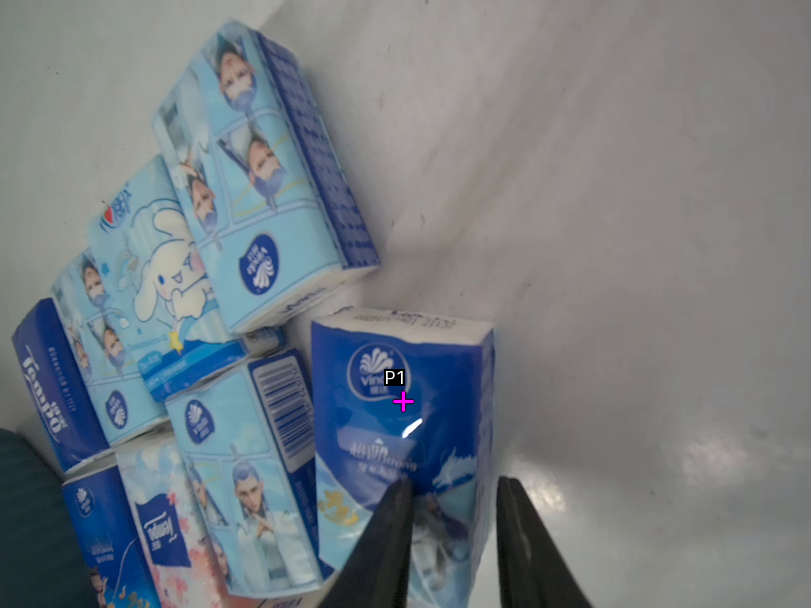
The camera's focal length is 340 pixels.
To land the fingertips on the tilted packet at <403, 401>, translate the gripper 1.2 cm left, 3.3 cm up and 0.1 cm back.
